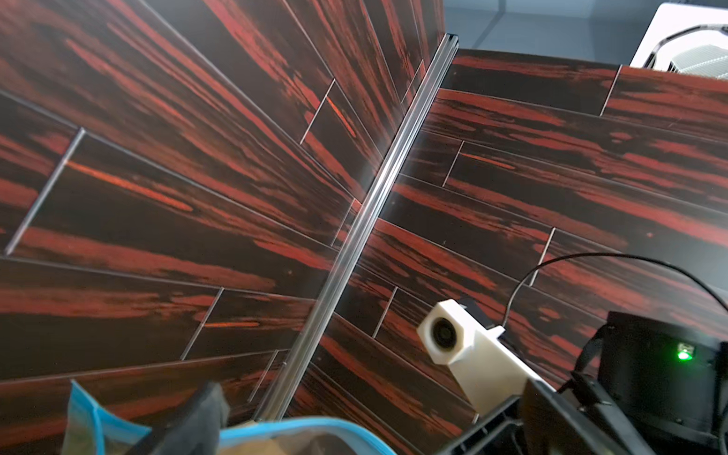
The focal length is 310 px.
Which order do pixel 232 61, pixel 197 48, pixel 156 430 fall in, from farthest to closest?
pixel 232 61 → pixel 197 48 → pixel 156 430

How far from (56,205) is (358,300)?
506 millimetres

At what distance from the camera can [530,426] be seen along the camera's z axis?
0.304ft

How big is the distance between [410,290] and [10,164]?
0.56m

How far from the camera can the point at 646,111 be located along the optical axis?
0.57 metres

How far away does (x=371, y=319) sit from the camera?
0.65 meters

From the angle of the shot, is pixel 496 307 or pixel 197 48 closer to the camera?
pixel 197 48

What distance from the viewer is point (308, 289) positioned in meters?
0.65

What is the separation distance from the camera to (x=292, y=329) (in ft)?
2.15

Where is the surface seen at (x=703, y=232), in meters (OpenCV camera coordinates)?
(0.537, 0.007, 0.493)

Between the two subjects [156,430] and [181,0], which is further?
[181,0]

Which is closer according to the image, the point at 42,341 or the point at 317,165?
the point at 42,341

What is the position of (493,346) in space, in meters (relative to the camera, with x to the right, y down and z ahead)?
(0.082, 0.070, 0.200)

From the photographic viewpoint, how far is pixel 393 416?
0.59 m

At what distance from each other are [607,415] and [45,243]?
1.330ft

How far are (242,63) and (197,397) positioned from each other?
34.8 cm

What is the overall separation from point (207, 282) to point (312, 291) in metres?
0.27

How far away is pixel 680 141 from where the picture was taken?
1.756 feet

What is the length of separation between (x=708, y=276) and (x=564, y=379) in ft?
0.86

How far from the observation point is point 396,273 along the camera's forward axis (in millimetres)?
659

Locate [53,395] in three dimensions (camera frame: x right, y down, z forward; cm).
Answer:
(-31.0, 15.6, 32.0)

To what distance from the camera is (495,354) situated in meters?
0.20

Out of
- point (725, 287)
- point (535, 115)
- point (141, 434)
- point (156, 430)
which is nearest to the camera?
point (156, 430)
